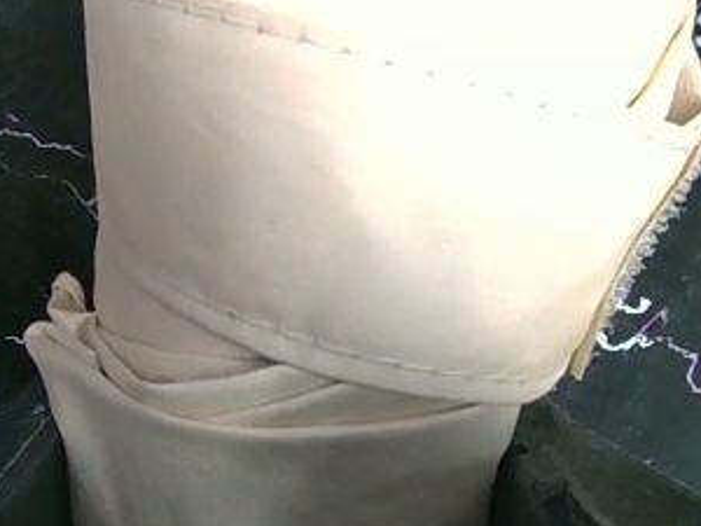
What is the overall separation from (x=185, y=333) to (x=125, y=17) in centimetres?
3.0

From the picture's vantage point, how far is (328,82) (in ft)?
0.28

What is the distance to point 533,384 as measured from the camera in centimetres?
10.1

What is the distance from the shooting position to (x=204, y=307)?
9.5cm

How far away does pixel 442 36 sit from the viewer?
0.281 feet

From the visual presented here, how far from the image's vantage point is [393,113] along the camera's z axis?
3.41 inches

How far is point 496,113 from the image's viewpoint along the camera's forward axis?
0.290ft

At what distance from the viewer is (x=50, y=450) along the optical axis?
3.85 inches

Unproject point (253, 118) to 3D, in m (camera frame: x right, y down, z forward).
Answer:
(-0.009, -0.013, 0.087)

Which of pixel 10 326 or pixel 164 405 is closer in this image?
pixel 164 405

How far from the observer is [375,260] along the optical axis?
9.1 centimetres

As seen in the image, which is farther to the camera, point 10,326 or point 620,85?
point 10,326

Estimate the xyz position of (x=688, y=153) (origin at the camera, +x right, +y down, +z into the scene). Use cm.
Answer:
(3.4, -1.1, 10.4)

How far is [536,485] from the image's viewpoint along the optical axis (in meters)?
0.09

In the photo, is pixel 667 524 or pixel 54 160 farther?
pixel 54 160

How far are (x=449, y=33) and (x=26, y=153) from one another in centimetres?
6.9

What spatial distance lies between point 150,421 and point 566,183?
45 millimetres

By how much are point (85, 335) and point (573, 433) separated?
0.170 ft

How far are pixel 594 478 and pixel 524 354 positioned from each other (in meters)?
0.01

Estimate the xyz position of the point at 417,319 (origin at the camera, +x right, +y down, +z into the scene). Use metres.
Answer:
(0.006, 0.005, 0.093)

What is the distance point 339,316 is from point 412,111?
20 millimetres
